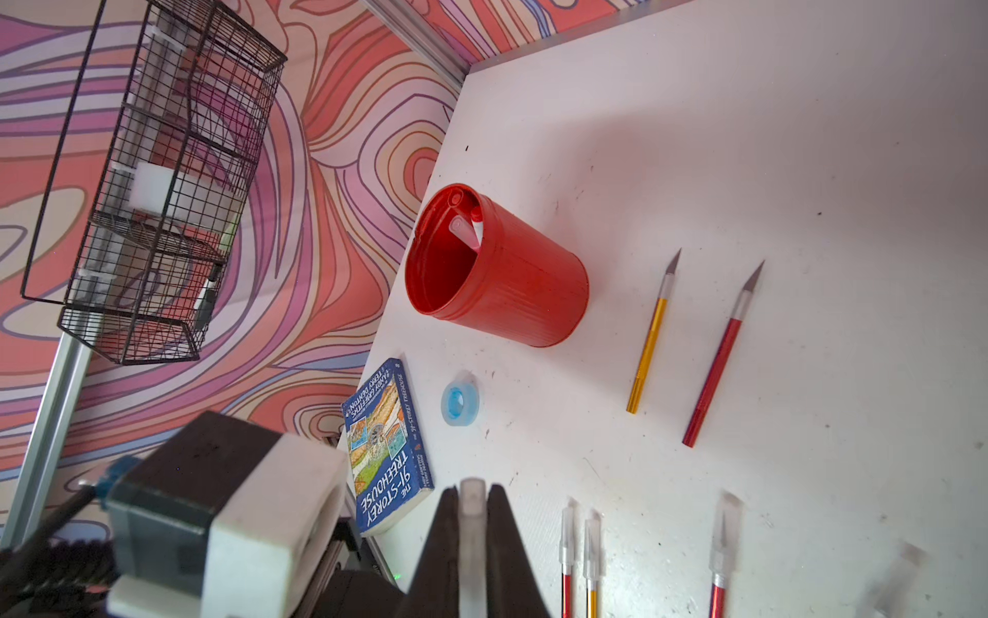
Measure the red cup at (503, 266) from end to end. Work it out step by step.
Physical span: about 17.6 cm
Opposite edges: (413, 240), (588, 291)
Span in the image = sqrt((588 - 413)^2 + (291 - 240)^2) = 182 px
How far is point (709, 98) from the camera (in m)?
0.311
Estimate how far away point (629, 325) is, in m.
0.316
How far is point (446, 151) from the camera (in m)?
0.616
